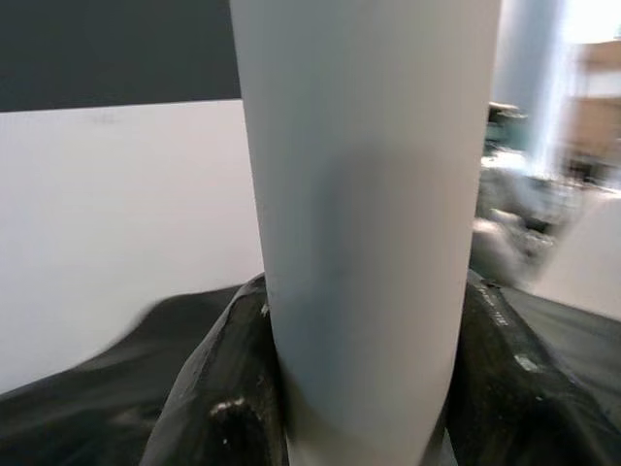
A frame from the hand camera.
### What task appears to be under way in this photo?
A gripper appears to be holding or handling an object.

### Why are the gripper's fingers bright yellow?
They are not yellow; they are black.

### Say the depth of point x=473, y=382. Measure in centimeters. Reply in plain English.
About 6.3cm from the camera.

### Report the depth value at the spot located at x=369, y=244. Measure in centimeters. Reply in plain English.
Depth: 5.5cm.

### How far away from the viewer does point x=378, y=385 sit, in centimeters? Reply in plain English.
I'd say 6.1cm.

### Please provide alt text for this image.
A smooth, pale cylindrical object stands between dark, glossy gripper fingers, with a blurred background to the right.

